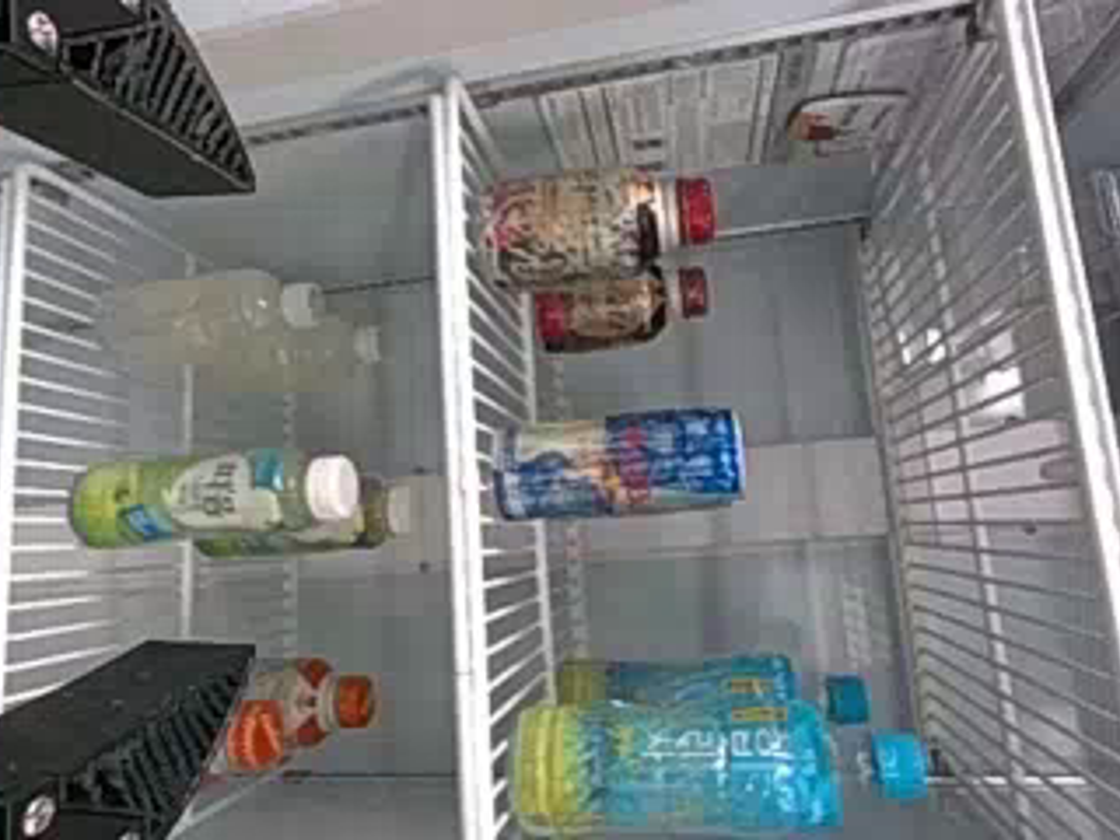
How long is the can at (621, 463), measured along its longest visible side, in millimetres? approximately 132 millimetres
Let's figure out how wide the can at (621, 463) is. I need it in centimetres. approximately 5 centimetres
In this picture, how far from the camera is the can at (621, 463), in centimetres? approximately 40 centimetres
